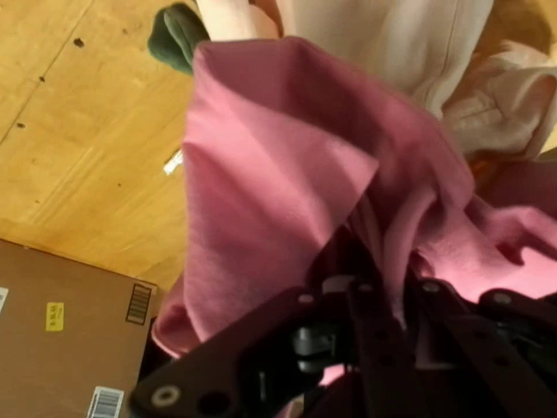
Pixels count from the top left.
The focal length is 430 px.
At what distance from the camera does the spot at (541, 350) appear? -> about 4.2 inches
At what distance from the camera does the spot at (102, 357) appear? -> about 29.5 inches
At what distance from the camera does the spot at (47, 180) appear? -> about 23.5 inches
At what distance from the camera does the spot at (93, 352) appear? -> about 29.3 inches
